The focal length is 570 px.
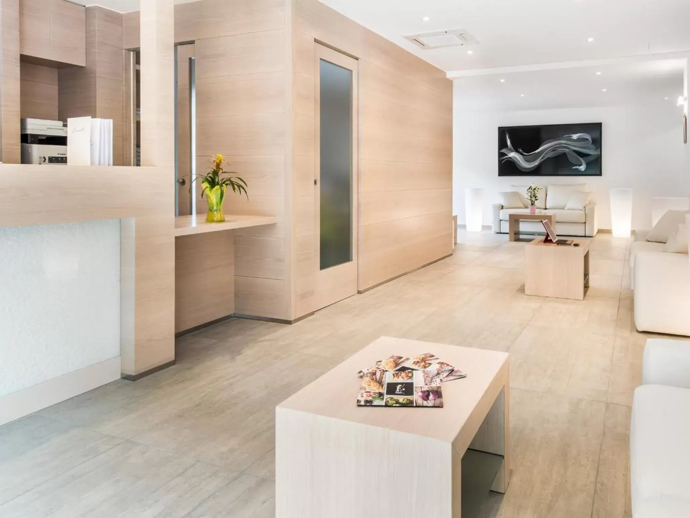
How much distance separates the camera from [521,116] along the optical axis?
470 inches

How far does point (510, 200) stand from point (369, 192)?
21.0ft

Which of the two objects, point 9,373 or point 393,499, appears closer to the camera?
point 393,499

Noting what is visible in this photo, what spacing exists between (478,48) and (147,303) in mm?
5166

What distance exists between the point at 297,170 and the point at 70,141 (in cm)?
177

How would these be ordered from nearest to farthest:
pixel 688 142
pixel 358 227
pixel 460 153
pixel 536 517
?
1. pixel 536 517
2. pixel 358 227
3. pixel 688 142
4. pixel 460 153

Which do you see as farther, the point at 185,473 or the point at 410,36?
the point at 410,36

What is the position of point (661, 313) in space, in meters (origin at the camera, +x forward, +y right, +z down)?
(3.97, 2.25, 0.39)

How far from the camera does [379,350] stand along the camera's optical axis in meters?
2.25

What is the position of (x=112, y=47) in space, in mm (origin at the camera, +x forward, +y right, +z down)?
(5431, -2207, -2008)

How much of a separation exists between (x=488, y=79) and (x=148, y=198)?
6.55m

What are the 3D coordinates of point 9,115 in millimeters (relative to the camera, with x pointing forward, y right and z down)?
(4785, -2790, -1192)

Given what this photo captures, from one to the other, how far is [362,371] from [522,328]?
8.53 ft

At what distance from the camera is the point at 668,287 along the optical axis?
155 inches

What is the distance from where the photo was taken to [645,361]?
6.69 feet

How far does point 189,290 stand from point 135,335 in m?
1.04

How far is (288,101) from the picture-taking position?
14.0 feet

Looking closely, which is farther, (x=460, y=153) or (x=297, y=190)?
(x=460, y=153)

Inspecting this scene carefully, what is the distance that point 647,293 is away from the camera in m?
4.01

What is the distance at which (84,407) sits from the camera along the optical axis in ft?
9.20

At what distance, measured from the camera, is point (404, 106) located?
6379mm

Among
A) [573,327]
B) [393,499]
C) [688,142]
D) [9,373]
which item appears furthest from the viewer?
[688,142]

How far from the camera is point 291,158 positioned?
431 cm
